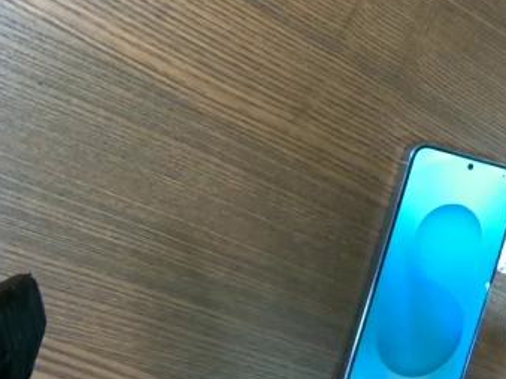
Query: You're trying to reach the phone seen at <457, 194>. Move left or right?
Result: right
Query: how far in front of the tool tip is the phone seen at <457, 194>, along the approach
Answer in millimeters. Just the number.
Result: 138
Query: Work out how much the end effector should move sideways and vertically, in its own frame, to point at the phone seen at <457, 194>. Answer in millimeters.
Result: right 90 and down 67
